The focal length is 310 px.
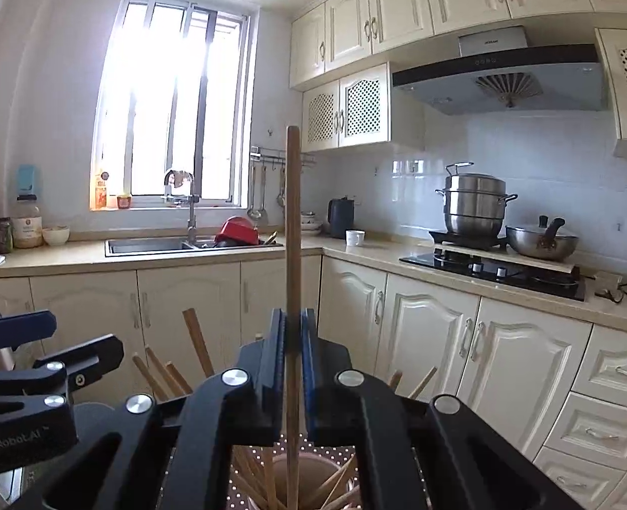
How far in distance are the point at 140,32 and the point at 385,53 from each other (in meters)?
1.43

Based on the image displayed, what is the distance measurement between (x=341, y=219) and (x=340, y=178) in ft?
1.64

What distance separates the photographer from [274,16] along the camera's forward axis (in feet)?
5.51

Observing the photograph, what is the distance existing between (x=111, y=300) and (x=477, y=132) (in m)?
1.81

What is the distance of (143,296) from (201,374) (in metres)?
0.44

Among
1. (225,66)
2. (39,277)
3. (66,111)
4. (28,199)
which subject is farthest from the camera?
(225,66)

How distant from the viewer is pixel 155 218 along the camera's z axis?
150.4 centimetres

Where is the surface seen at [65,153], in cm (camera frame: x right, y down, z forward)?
(-122.5, -49.6, 110.4)

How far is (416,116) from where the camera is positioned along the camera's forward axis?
1.54m

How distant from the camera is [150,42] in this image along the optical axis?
134.0cm

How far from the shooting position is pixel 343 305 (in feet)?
4.72

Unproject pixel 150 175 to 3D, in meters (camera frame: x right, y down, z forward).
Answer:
(-0.921, -0.449, 1.540)

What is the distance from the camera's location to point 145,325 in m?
1.03

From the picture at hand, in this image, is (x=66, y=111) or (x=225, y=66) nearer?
(x=66, y=111)

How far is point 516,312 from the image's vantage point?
2.610 ft

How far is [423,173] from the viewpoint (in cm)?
166.6

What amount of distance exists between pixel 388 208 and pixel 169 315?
55.64 inches

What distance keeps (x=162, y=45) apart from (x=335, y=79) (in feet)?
3.62

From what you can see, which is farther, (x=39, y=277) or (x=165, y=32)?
(x=165, y=32)

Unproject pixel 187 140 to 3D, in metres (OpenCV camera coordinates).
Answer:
(-0.743, -0.679, 1.642)

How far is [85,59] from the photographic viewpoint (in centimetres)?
104.1

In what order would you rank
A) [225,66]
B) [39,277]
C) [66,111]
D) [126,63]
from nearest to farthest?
1. [39,277]
2. [66,111]
3. [126,63]
4. [225,66]
